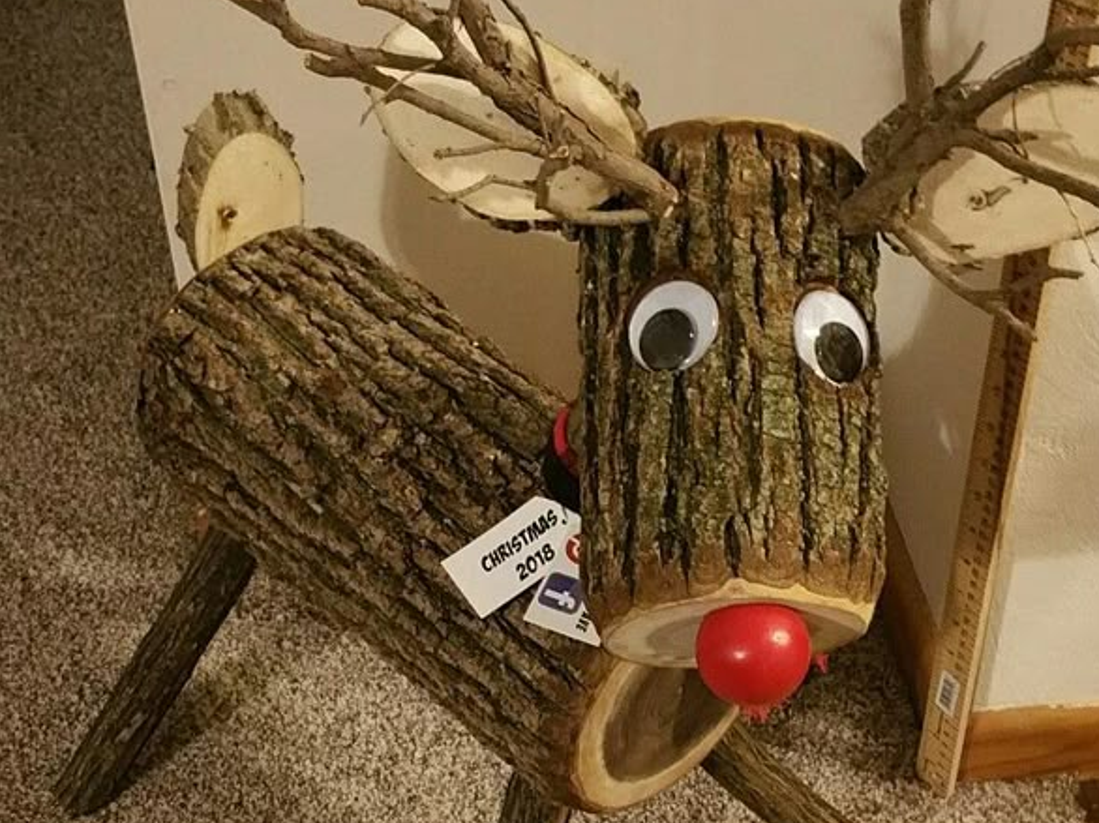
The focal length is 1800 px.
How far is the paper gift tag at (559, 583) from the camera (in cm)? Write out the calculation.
Edge pixels: (570, 515), (593, 647)
Physical size ≈ 7.2 cm
Size in pixels = √((593 - 570)² + (647 - 515)²) = 134 px
Distance from the camera = focal length · physical size / size in pixels = 1800 · 7.2 / 134 = 96.7 cm
